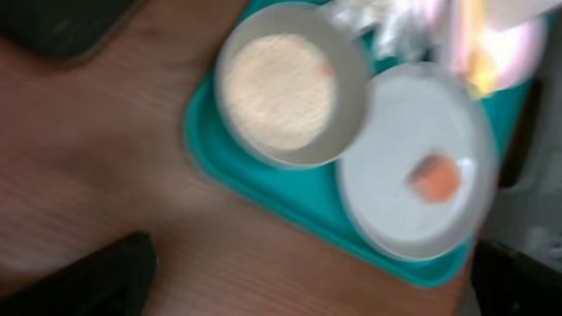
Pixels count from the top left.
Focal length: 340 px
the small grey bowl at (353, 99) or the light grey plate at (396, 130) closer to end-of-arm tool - The small grey bowl
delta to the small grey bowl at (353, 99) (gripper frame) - 32 millimetres right; 28 millimetres down; 192 millimetres forward
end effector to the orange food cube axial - 193 millimetres
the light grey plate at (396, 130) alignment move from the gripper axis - 79 millimetres right; 70 millimetres down
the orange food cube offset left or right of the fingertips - 114 millimetres right
